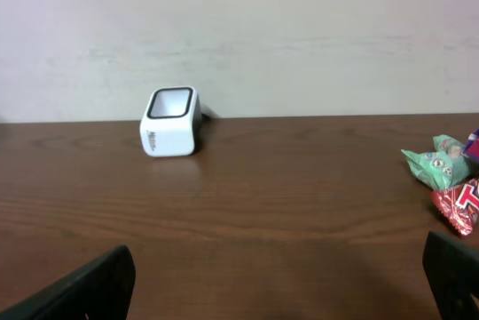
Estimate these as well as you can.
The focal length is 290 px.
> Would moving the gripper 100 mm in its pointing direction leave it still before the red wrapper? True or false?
True.
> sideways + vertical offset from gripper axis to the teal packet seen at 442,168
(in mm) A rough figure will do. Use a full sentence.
The in-plane displacement from the gripper axis to the teal packet seen at 442,168 amounts to 217 mm to the right and 92 mm down.
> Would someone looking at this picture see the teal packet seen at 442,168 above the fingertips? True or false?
True.
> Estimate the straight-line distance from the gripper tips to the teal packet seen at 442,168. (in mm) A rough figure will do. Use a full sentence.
The teal packet seen at 442,168 lies roughly 349 mm from the fingertips.
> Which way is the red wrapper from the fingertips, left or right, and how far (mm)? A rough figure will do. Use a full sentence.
Relative to the jaws, the side-to-side position of the red wrapper is 203 mm to the right.
